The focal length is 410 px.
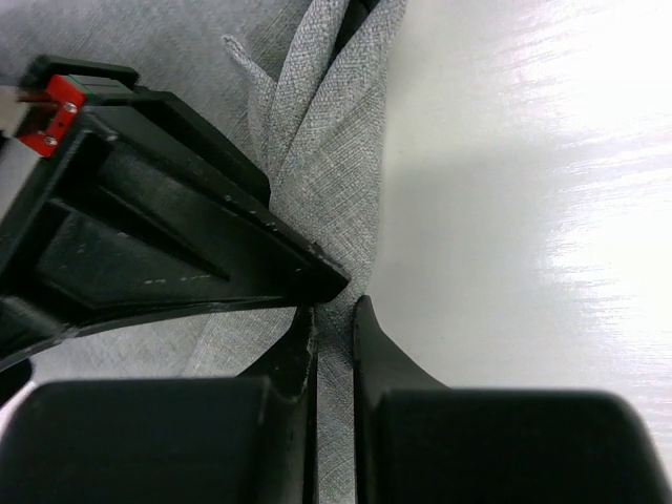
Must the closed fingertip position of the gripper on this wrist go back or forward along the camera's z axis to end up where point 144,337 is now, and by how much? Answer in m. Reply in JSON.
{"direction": "forward", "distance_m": 0.057}

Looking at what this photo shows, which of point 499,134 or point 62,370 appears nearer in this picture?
point 499,134

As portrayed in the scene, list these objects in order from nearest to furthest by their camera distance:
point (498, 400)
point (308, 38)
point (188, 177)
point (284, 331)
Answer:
point (498, 400) → point (188, 177) → point (308, 38) → point (284, 331)

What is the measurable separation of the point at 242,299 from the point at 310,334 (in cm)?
2.7

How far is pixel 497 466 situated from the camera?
0.099 ft

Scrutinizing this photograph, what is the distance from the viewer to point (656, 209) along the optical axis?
110 millimetres

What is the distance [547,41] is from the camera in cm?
11.0

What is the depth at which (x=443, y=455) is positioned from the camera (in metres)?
0.031

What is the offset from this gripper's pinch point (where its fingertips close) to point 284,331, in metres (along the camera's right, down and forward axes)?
(-0.022, 0.013, 0.019)

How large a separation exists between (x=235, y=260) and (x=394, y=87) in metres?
0.072

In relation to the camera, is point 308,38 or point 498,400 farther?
point 308,38

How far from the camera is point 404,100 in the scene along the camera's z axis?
0.128 m

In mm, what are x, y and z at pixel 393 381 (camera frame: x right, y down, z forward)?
(10, 24, 77)

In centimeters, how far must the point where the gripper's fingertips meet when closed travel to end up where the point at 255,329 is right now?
4.5

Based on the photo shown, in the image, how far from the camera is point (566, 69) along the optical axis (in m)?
0.110

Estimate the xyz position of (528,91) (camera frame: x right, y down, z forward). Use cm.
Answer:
(5.3, -4.6, 11.5)

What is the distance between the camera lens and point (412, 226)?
0.452 feet

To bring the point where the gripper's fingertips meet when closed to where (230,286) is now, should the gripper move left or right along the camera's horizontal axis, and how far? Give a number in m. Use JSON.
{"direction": "left", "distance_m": 0.031}

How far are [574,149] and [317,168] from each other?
79mm

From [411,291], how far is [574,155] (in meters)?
0.065

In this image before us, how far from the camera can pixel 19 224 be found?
0.099 meters

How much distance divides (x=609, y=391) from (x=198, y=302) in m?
0.129

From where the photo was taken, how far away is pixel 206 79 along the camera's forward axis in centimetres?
15.9

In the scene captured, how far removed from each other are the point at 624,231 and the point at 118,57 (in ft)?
0.644

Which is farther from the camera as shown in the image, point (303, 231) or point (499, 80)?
point (303, 231)

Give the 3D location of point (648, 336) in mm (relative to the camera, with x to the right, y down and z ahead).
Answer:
(90, 24, 119)

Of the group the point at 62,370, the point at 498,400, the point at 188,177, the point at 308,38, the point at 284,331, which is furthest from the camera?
the point at 62,370
